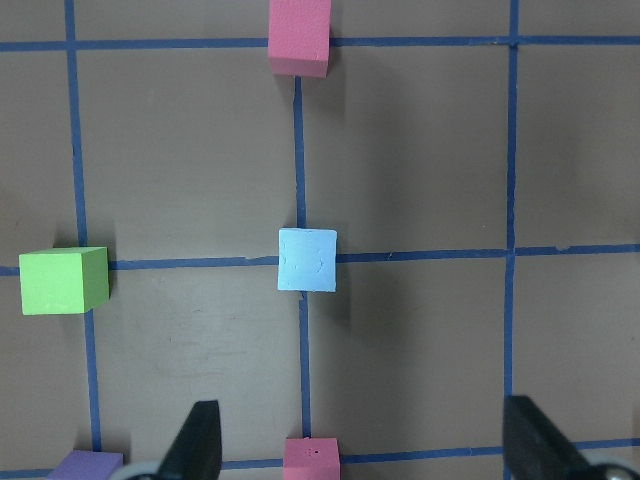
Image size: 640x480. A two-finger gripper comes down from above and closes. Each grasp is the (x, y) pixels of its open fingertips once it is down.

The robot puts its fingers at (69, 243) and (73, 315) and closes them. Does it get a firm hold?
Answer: Yes

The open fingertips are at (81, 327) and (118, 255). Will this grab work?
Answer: No

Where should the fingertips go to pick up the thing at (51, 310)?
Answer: [[48, 238], [76, 318]]

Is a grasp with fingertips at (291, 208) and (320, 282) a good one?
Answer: No

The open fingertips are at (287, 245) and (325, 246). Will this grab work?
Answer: No

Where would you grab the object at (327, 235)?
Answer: [[270, 257], [342, 258]]

